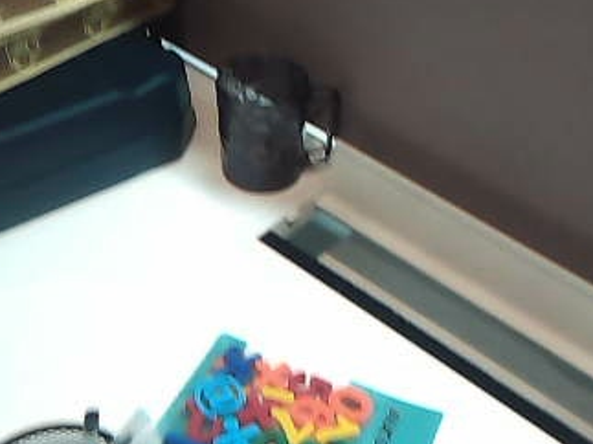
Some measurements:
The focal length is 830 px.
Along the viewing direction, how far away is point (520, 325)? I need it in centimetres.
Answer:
Roughly 64.4 cm
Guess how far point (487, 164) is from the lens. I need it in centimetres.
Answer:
Roughly 65.3 cm
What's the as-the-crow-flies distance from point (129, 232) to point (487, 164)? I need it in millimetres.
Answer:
Roughly 298 mm
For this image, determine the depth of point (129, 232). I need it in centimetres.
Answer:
Roughly 70.6 cm
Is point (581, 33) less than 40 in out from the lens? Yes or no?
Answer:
Yes
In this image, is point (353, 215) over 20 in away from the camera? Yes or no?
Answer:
Yes
